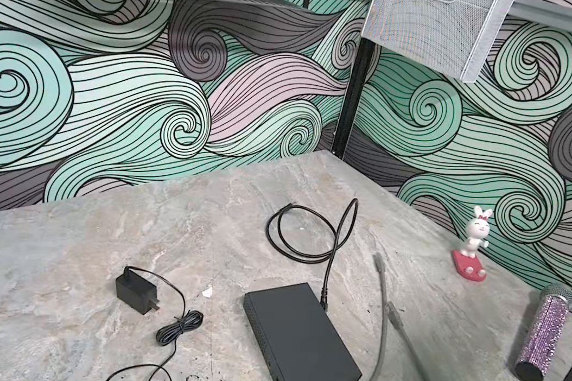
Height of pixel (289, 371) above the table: 3 cm
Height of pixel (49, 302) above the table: 0 cm
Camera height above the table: 40 cm
